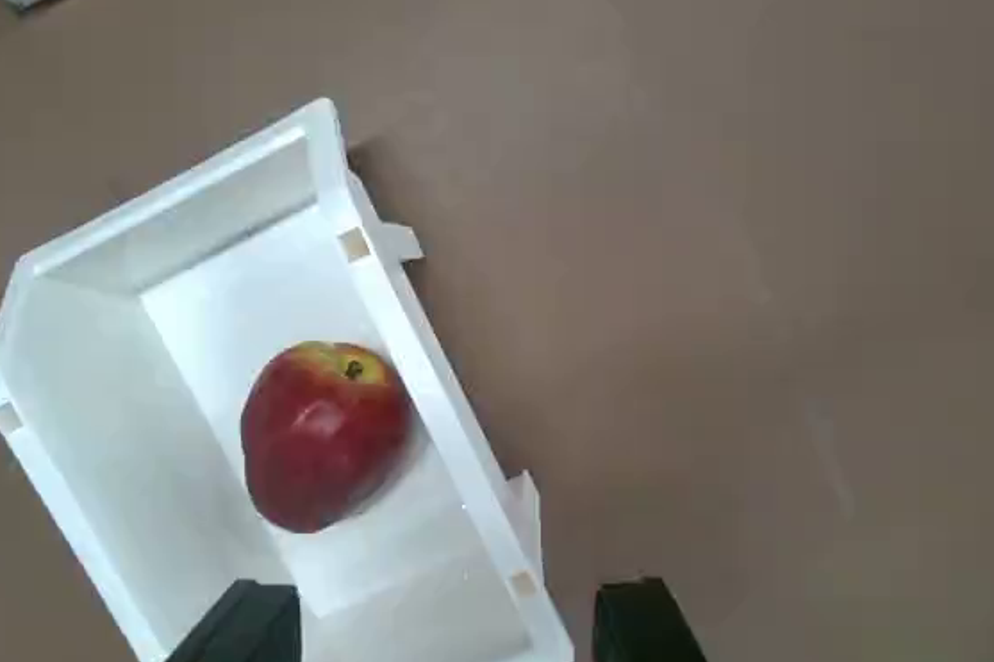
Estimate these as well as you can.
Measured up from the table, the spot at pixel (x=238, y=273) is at 0.000 m.
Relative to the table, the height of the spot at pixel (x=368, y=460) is 0.059 m.
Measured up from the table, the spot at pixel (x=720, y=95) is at 0.000 m.
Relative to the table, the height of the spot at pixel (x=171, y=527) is 0.070 m.
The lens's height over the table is 0.343 m.
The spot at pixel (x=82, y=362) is 0.066 m above the table.
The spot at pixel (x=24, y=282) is 0.070 m above the table.
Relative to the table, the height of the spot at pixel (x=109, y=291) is 0.025 m.
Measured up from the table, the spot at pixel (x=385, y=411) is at 0.053 m.
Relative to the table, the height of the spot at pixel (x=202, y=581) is 0.069 m.
